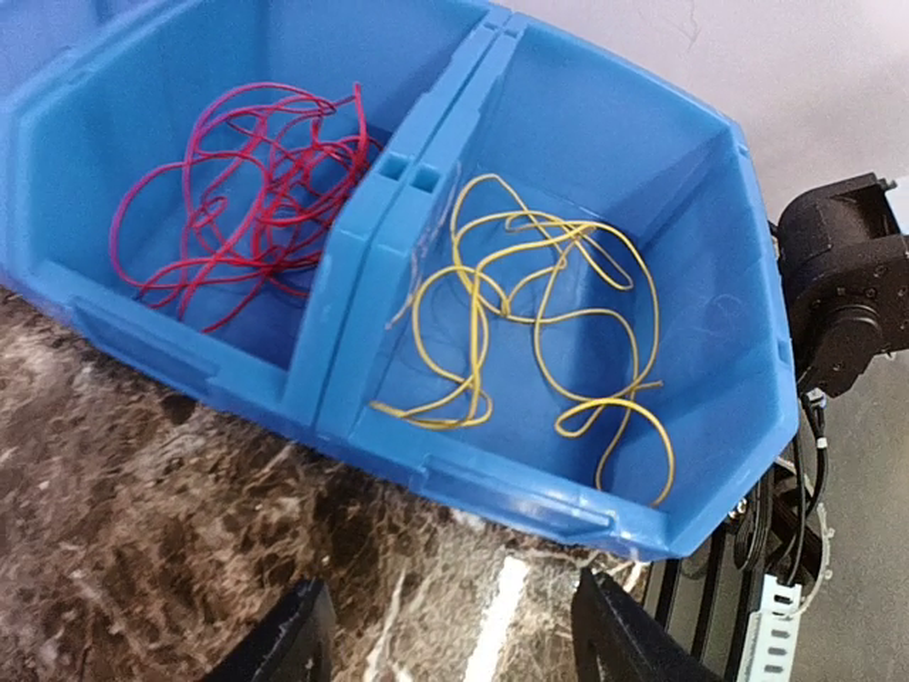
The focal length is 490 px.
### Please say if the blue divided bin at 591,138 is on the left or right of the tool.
Looks like right.

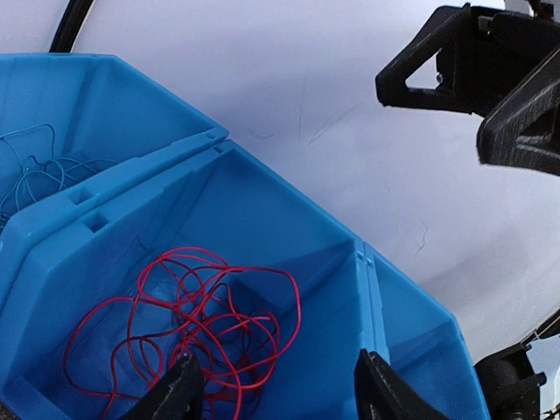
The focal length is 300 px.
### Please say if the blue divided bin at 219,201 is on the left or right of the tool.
Looks like left.

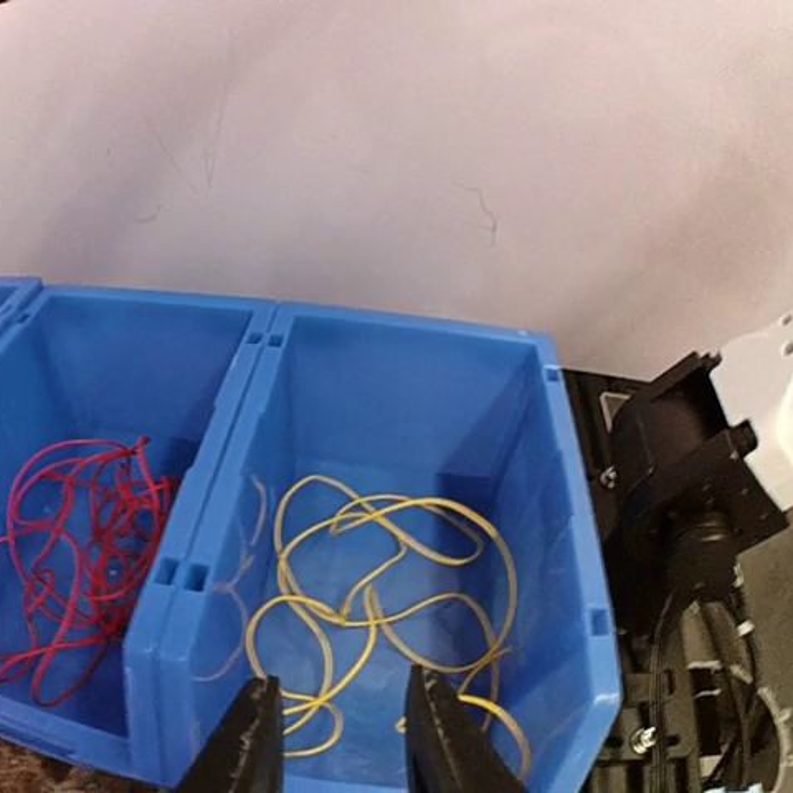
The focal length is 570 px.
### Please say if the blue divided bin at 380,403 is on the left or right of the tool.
Looks like right.

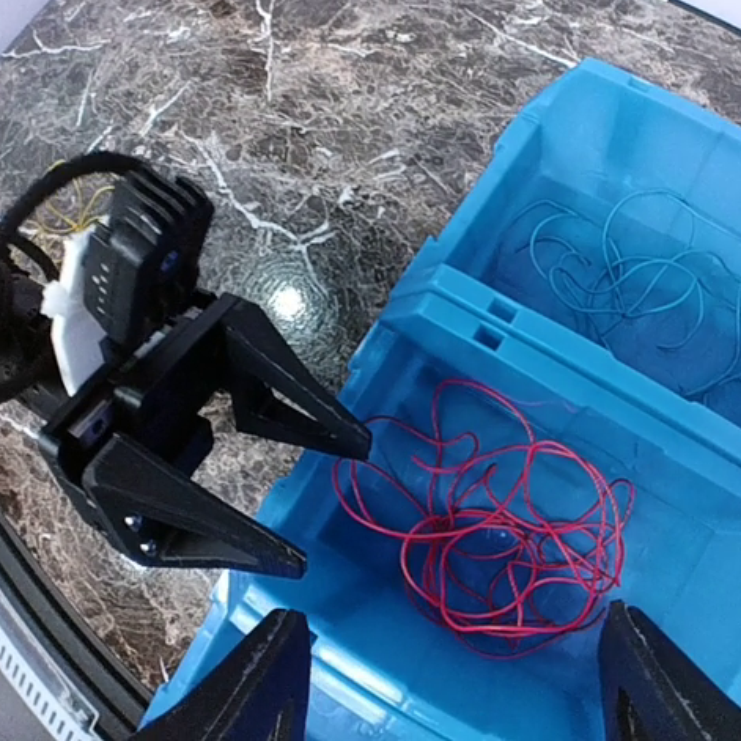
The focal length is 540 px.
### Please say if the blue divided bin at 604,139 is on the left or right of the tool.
Looks like right.

